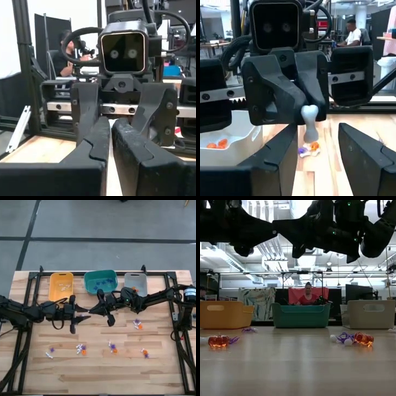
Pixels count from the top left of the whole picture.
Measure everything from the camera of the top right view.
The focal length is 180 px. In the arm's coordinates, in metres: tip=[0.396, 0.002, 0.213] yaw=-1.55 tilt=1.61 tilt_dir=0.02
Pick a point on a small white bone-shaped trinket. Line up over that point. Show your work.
Small white bone-shaped trinket: at (310, 122)
Going straight down, the gripper lands at: (319, 130)
Offset right in the image ≈ -0.005 m
Offset up in the image ≈ -0.011 m (measured in the arm's xy plane; from this camera angle, the point appears above the landing spot)
Image right, in the arm's axes = (cos(yaw), sin(yaw)) = (cos(-1.55), sin(-1.55)) = (0.021, -1.000)
Image up, in the arm's axes = (-sin(yaw), cos(yaw)) = (1.000, 0.021)
Move = offset right × image right + offset up × image up = -0.005 × (0.021, -1.000) + (-0.011) × (1.000, 0.021) = (-0.011, 0.005) m
Target = tip + move = (0.396, 0.002) + (-0.011, 0.005) = (0.385, 0.007) m
Length of the move = √((-0.011)² + 0.005²) = 0.012 m
Lined up already (within 0.02 m)? 0.012 < 0.02, so yes
